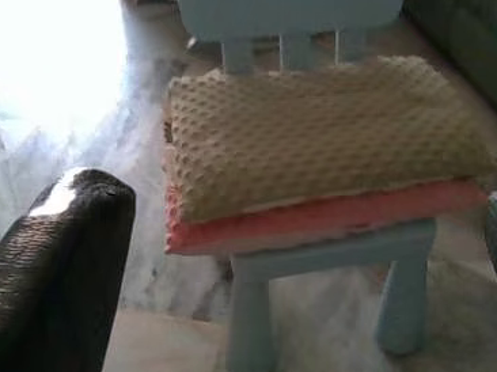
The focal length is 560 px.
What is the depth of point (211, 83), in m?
0.84
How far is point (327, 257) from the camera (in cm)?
76.8
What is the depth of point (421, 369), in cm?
94.3
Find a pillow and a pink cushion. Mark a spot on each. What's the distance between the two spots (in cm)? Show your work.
Pillow: at (264, 140), depth ≈ 73.3 cm
Pink cushion: at (337, 217), depth ≈ 71.4 cm
Offset across the image ≈ 13.8 cm
Depth offset = 73.3 − 71.4 = 1.9 cm
Straight-line distance = √(offset across the image² + depth offset²) = √(13.8² + 1.9²) = 13.9 cm
